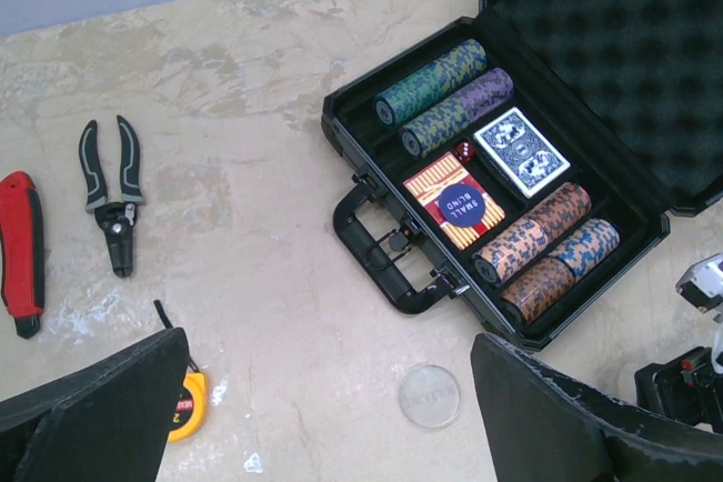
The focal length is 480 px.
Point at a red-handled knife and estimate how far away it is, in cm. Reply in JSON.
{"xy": [14, 200], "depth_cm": 45.3}
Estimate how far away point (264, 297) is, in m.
0.471
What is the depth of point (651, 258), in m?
0.526
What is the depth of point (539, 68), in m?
0.508
